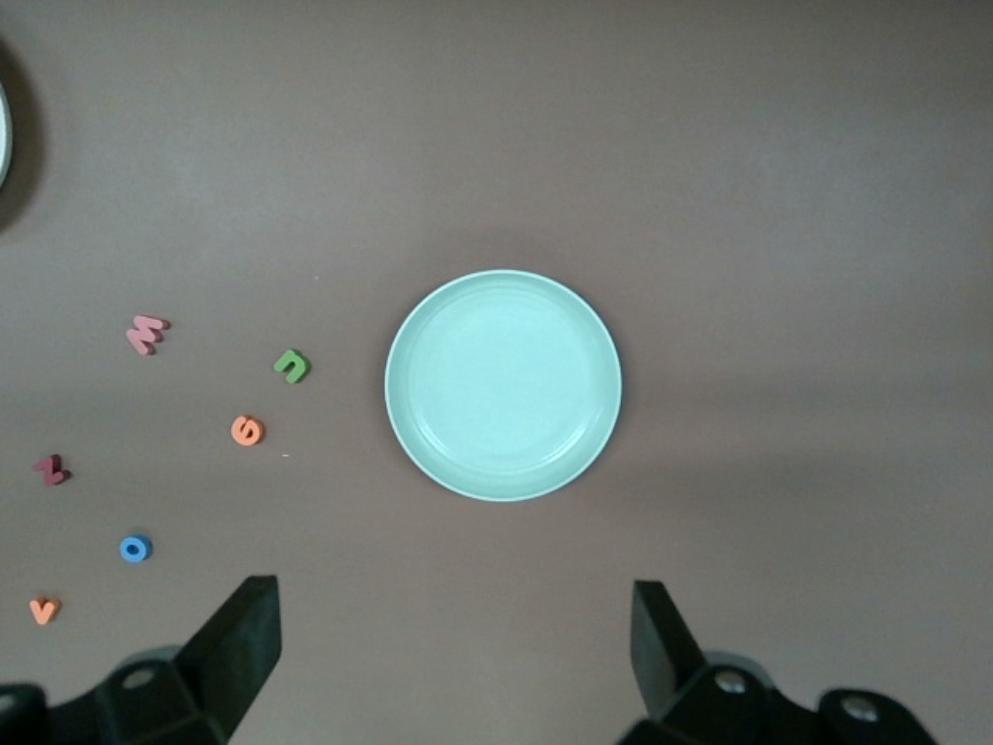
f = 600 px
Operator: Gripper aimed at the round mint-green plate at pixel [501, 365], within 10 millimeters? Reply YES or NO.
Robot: NO
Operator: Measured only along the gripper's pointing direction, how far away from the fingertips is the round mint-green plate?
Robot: roughly 362 millimeters
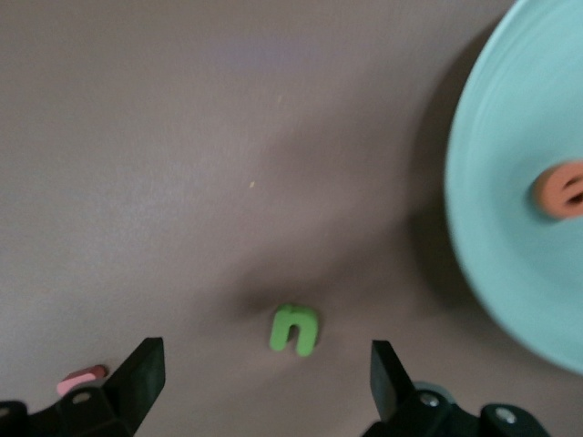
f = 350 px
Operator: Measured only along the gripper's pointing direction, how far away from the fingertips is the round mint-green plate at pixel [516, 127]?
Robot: roughly 9 millimeters
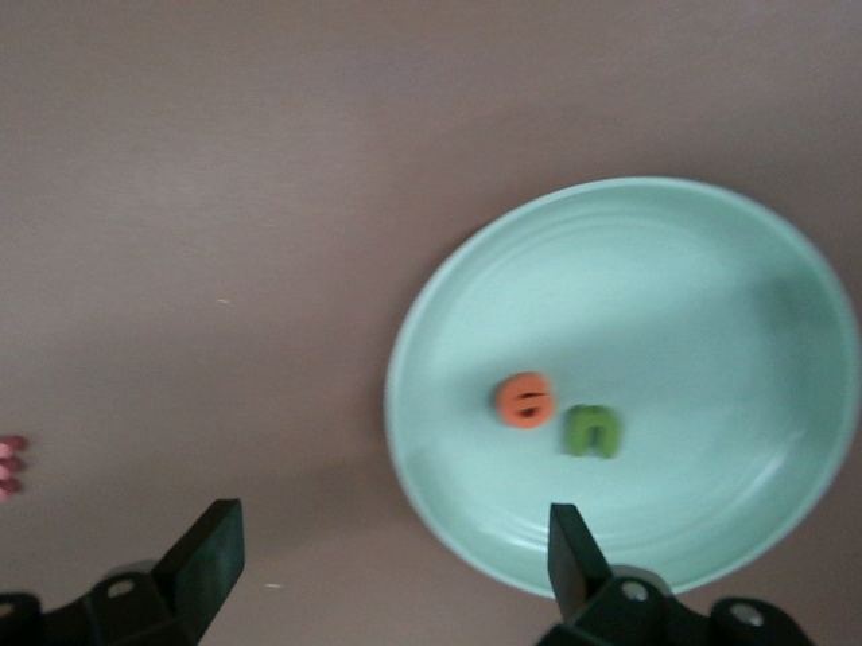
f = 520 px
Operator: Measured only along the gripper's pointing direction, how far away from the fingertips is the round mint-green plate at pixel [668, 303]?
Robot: roughly 72 millimeters
